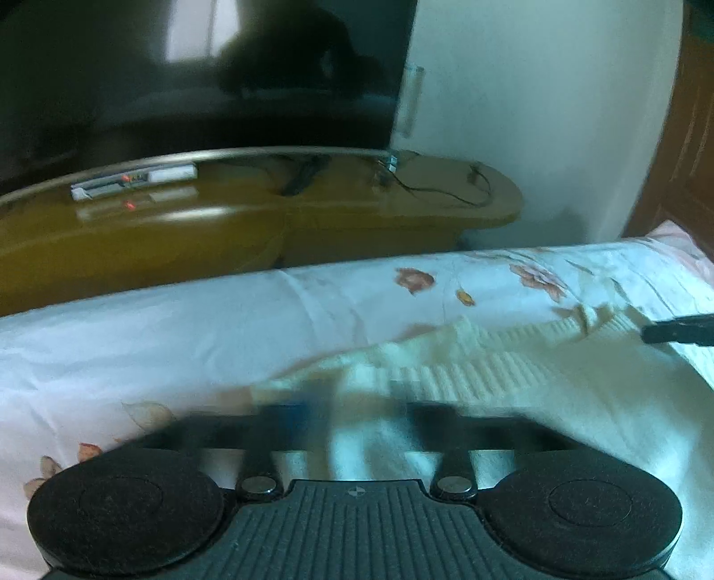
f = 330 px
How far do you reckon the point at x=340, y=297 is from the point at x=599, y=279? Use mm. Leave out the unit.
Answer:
333
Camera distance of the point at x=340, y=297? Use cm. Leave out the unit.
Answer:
22.9
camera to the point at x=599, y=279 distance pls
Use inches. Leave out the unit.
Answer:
13.3
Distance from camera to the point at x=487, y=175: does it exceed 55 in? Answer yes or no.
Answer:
No
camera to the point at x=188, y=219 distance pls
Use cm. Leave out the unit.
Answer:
48.5
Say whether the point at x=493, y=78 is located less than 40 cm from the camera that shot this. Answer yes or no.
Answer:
No
